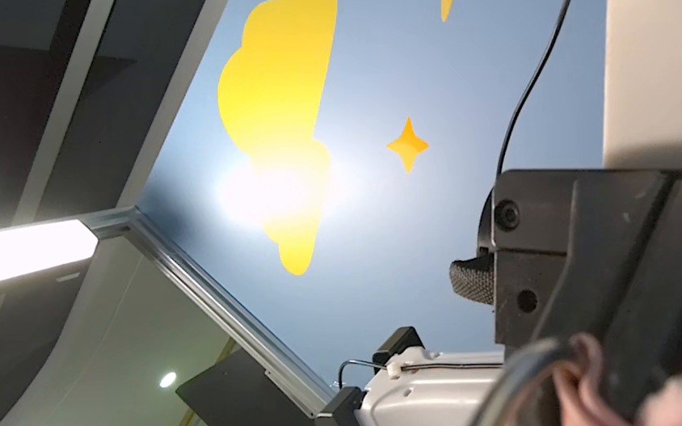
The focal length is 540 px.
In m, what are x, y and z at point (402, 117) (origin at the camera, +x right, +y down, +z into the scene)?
(0.088, -0.118, 0.746)

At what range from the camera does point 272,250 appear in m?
0.890

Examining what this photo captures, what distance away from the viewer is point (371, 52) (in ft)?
2.493

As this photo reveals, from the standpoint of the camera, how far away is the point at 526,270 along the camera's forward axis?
0.143 metres

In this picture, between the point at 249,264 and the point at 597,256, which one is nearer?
the point at 597,256

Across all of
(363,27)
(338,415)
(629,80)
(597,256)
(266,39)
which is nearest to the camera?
(597,256)

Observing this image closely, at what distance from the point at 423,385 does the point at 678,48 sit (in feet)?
0.921

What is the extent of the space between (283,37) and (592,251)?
78.2cm

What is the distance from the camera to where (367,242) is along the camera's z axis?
2.620ft

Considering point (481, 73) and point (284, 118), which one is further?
point (284, 118)

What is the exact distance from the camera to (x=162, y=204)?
3.268ft

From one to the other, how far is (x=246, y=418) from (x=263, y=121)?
1.448 ft

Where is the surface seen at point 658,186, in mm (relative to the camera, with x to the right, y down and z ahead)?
(68, -6, 105)

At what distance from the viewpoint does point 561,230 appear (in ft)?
0.438

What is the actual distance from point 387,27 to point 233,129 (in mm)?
285

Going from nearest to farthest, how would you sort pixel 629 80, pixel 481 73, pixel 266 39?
pixel 629 80 < pixel 481 73 < pixel 266 39

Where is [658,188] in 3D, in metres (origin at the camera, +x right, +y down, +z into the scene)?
(0.068, -0.006, 0.105)

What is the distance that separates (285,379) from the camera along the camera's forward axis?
88.1 cm

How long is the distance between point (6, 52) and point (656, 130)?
2980mm

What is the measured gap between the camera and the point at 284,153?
85.5 centimetres

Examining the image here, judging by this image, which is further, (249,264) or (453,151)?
(249,264)

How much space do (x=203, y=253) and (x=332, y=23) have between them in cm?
40.2

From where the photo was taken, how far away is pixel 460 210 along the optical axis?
2.345 feet
